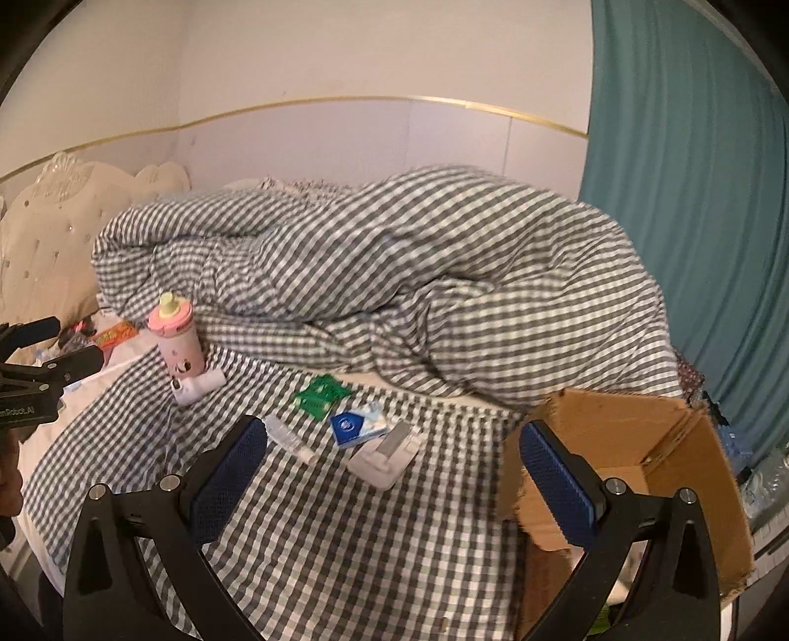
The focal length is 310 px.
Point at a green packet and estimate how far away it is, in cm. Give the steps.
Location: (321, 392)
Edge pixels: (303, 411), (337, 380)
Size in the image = √((337 − 303)² + (411 − 380)²) = 46 px
True size ≈ 7.2 cm
Depth = focal length × true size / size in the image = 310 × 7.2 / 46 = 48.5 cm
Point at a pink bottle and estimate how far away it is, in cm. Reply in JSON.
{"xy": [175, 340], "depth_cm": 40.6}
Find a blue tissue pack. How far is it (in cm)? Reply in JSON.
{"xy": [358, 424], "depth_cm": 39.2}
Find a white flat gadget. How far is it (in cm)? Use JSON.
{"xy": [387, 456], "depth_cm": 36.6}
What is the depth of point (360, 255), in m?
0.398
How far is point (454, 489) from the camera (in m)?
0.339
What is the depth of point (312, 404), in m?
0.439
